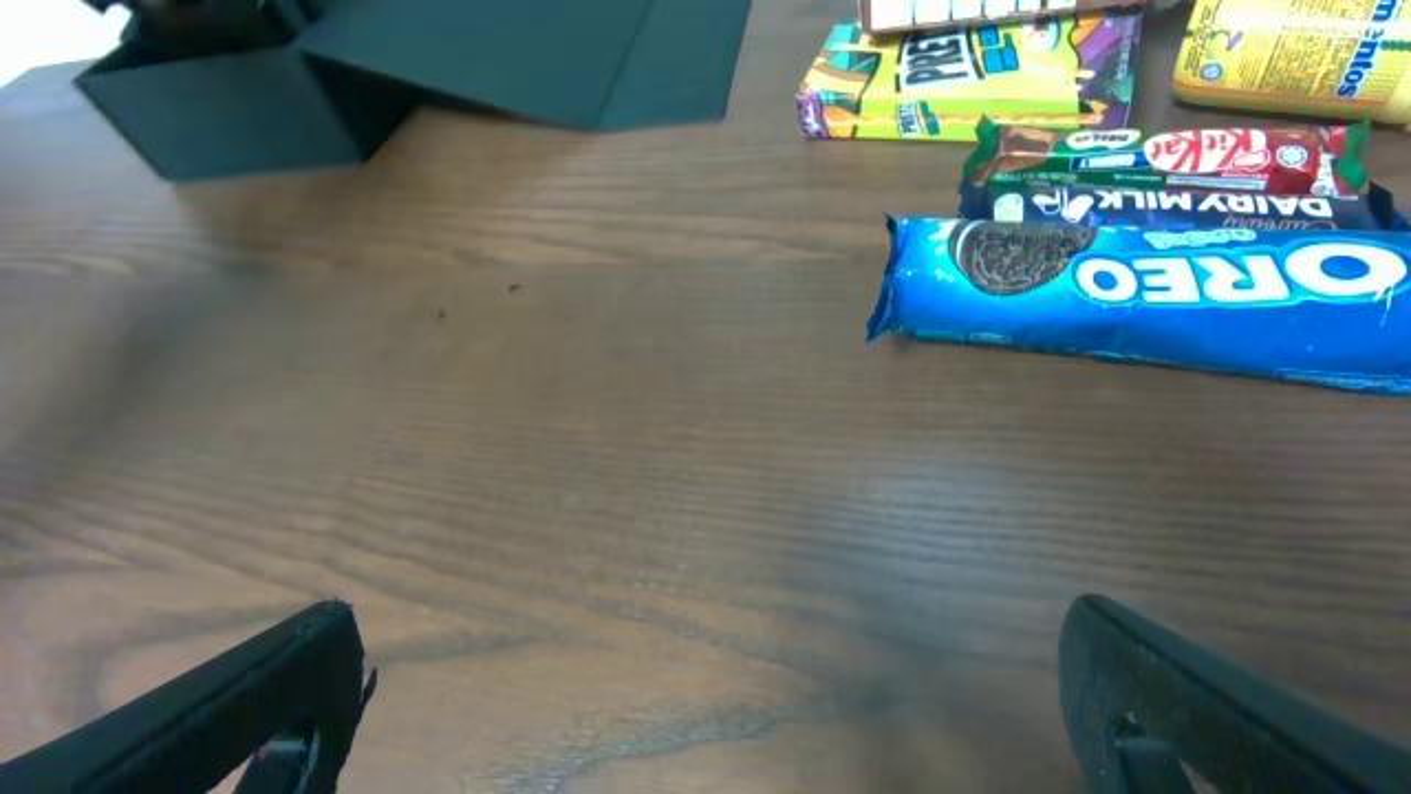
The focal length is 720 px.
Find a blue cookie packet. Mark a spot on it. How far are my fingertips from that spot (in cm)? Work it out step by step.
Where the fingertips would meet: at (697, 656), depth ≈ 9.5 cm
Blue cookie packet: at (1275, 305), depth ≈ 21.2 cm
Forward = object depth - fingertip depth = 21.2 - 9.5 = 11.7 cm
Right of the fingertips ≈ 17.3 cm
Down from the fingertips ≈ -6.1 cm
Total distance = sqrt(forward^2 + right^2 + down^2) = sqrt(11.7^2 + 17.3^2 + (-6.1)^2) = 21.8 cm
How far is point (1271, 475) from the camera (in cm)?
21.2
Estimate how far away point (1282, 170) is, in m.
0.258
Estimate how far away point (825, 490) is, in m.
0.243
